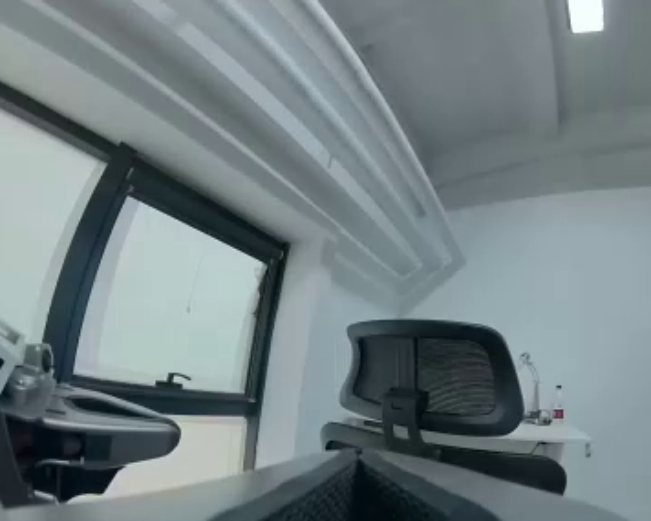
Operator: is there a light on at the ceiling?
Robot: yes, there's a bright light up on the ceiling.
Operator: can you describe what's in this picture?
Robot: it's a tilted view of a pale-walled room with dark-framed windows, white pipes or beams along the ceiling, a black mesh-backed office chair, and a white desk with a bottle on it.
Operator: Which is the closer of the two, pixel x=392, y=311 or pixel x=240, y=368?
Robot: Pixel x=240, y=368.
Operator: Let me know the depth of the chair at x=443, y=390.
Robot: About 0.37 metres.
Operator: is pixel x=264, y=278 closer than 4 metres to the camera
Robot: Yes.
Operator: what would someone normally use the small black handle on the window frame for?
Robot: opening and closing the window
